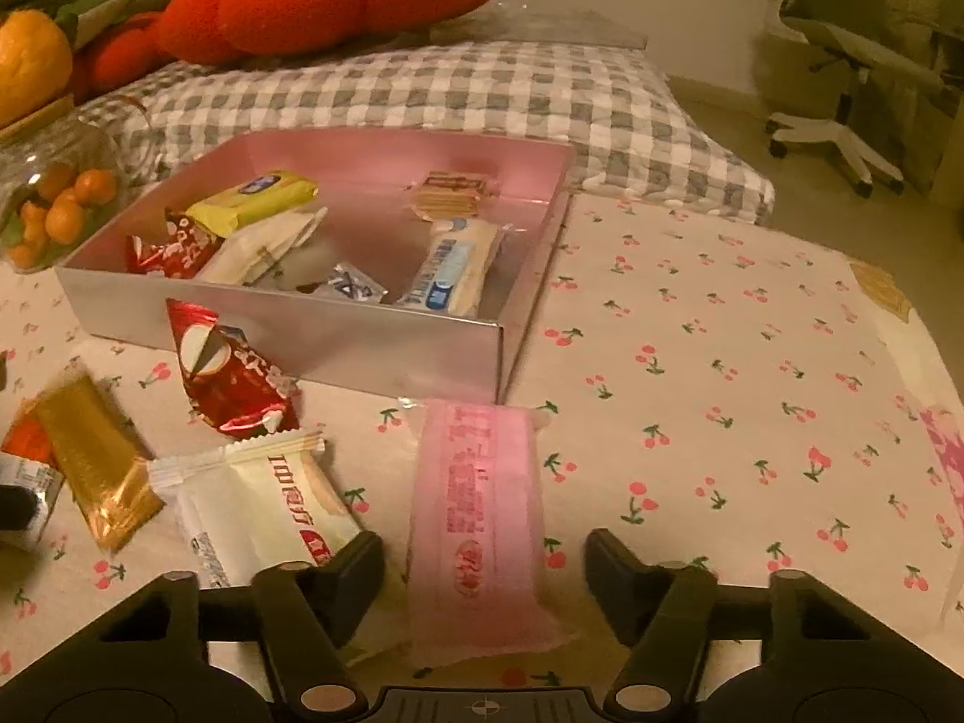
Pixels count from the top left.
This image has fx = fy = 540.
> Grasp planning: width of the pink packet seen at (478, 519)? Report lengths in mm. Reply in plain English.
In reality, the pink packet seen at (478, 519) is 38 mm wide.
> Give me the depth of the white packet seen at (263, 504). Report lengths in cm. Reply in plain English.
The white packet seen at (263, 504) has a depth from the camera of 15.2 cm.
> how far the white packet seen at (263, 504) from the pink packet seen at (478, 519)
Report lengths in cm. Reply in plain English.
Between the white packet seen at (263, 504) and the pink packet seen at (478, 519), the distance is 6.5 cm.
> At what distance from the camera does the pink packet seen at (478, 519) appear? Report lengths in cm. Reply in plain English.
The distance from the camera to the pink packet seen at (478, 519) is 14.9 cm.
